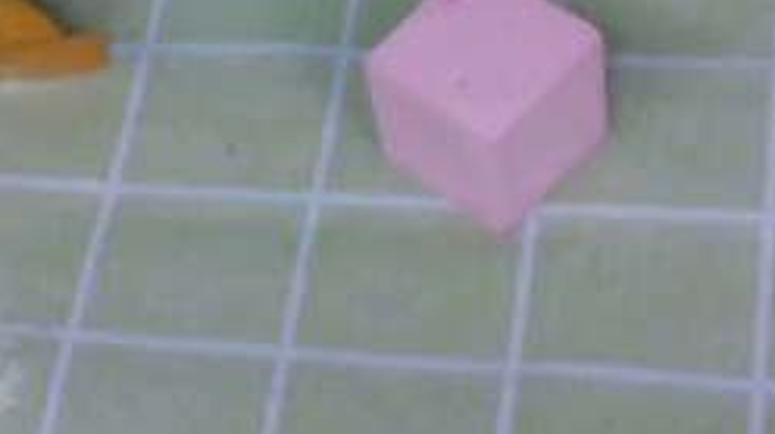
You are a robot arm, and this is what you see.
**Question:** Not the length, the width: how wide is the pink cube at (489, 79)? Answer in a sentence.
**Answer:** Side to side, the width of the pink cube at (489, 79) is about 4.8 cm.

